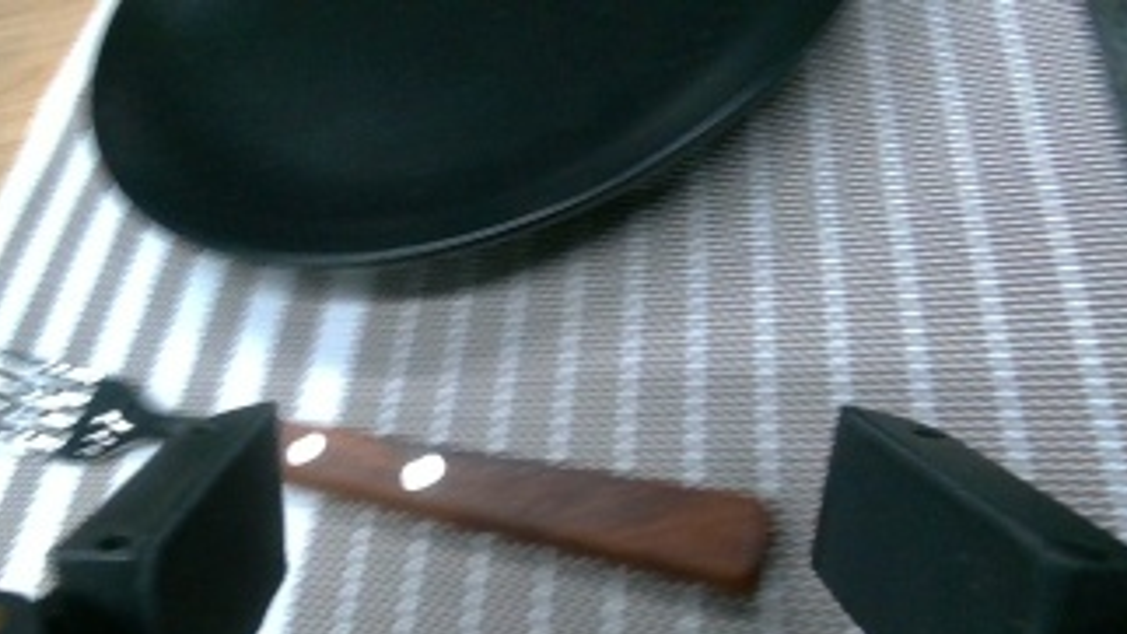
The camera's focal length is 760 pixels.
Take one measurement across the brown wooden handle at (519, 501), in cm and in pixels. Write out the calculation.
Actual size ~ 1.5 cm
Edge pixels: (511, 538), (530, 460)
Size in pixels = sqrt((530 - 511)**2 + (538 - 460)**2) = 80 px
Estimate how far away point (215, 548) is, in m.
0.078
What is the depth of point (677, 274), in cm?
15.8
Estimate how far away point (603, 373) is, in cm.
15.3
